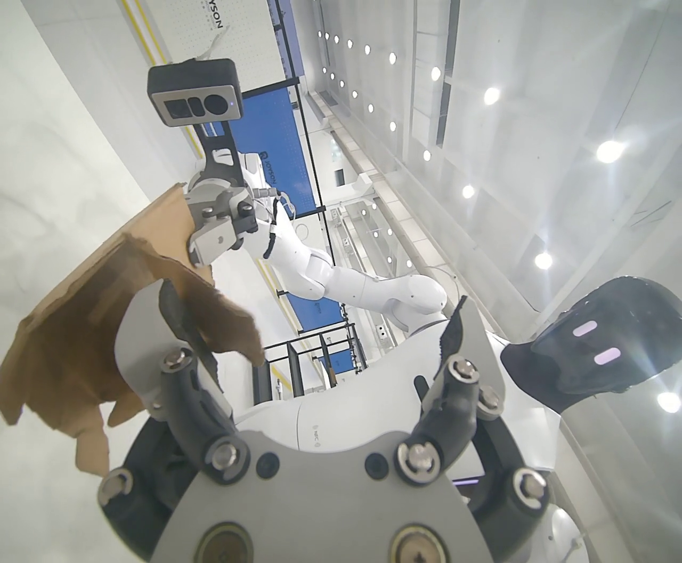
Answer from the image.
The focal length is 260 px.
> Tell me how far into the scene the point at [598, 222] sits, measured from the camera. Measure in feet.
9.5
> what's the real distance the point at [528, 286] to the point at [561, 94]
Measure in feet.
8.8
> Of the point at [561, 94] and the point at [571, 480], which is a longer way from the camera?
point at [571, 480]
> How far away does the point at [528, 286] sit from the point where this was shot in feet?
13.3
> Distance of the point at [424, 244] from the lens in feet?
18.6
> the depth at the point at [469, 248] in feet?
15.9
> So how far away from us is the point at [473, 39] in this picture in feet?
11.1
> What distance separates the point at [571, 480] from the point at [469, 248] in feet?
13.0
